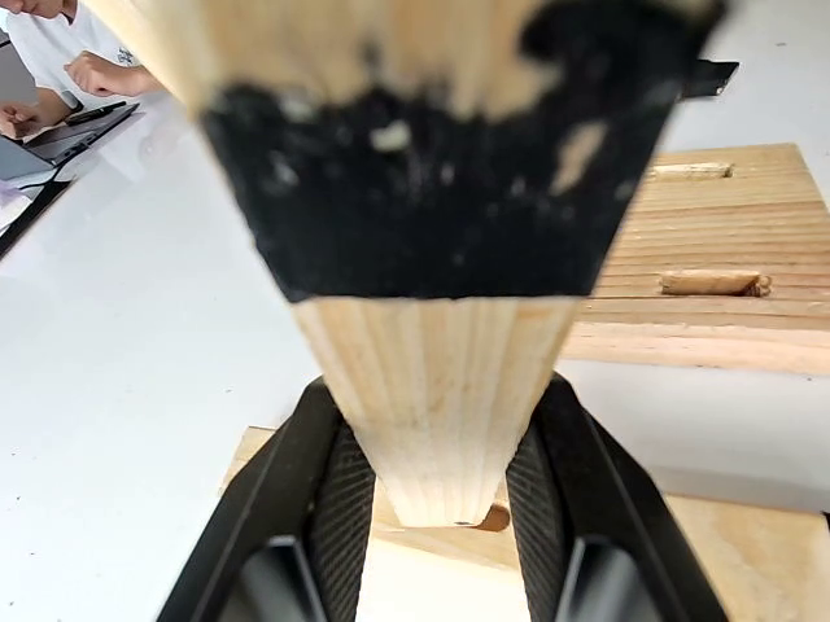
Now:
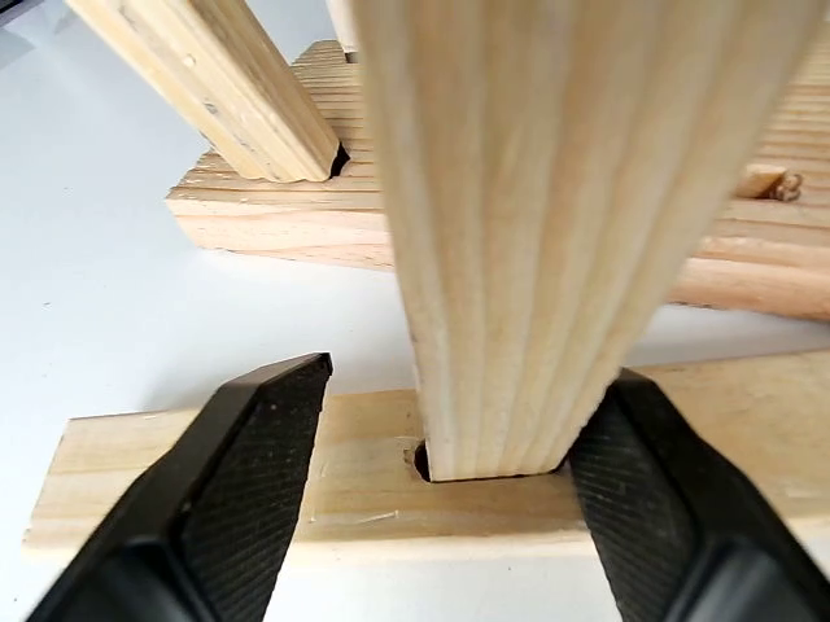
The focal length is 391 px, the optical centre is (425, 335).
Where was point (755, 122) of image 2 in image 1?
moved
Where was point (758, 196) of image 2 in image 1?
[737, 293]
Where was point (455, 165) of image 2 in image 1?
moved
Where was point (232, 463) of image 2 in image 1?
on the gripper
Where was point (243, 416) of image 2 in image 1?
on the gripper
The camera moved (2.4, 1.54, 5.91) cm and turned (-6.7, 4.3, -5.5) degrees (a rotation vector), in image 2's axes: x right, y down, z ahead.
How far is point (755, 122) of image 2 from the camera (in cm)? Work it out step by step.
Same point in image 1: it moved, so can't triangulate
Depth by eye ≈ 3.5 cm
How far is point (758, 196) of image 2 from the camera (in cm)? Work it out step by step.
Same point in image 1: (737, 293)
Lens distortion: small
Corrected for the turn = (737, 293) rotated by (6.7, -4.3, 5.5) degrees = (700, 277)
Parallax in y = 277 - 196 = 81 px
Pixels from centre = 277 - 335 = -58 px
Depth = (focal length · move down - pixels from centre · move ahead) / parallax = (391 · 1.54 - (-58) · 5.91) / 81 = (602.14 - (-342.78)) / 81 = 944.92 / 81 = 11.7 cm
